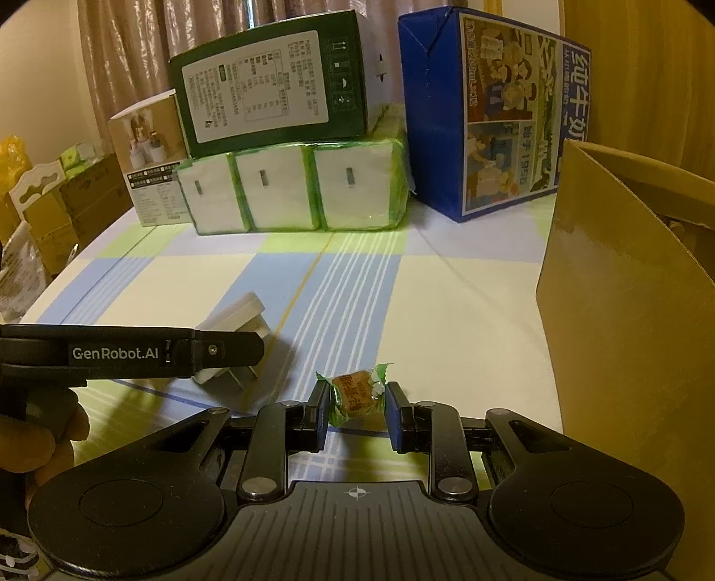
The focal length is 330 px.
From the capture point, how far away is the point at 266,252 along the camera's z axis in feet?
1.079

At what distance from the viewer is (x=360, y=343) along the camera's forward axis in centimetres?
22.9

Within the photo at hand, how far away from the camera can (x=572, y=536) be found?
0.038 metres

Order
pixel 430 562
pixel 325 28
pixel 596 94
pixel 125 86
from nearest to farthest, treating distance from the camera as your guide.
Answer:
pixel 430 562 < pixel 325 28 < pixel 596 94 < pixel 125 86

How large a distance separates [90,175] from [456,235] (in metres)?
1.207

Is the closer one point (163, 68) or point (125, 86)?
point (163, 68)

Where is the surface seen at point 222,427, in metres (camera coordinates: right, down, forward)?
(-0.036, 0.032, 0.081)

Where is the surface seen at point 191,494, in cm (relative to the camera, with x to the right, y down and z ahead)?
(-3.1, 3.5, 5.0)

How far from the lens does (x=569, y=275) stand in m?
0.169

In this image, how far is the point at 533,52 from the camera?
0.246 m

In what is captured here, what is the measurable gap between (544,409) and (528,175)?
29.8cm

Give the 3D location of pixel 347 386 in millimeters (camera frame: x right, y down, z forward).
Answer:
(-4, 33, 139)

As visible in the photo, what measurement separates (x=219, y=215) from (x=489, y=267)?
0.295m

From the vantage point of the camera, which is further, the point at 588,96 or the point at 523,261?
the point at 588,96

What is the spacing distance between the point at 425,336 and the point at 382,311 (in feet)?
0.131

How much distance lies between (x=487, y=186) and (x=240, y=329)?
11.40 inches

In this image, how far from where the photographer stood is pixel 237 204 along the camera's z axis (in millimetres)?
340

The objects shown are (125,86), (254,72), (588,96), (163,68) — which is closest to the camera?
(254,72)

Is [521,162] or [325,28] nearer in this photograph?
[325,28]

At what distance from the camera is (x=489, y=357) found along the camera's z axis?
207 mm

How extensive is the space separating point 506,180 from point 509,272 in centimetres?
13.6

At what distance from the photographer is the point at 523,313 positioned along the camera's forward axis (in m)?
0.232

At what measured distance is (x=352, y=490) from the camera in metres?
0.057
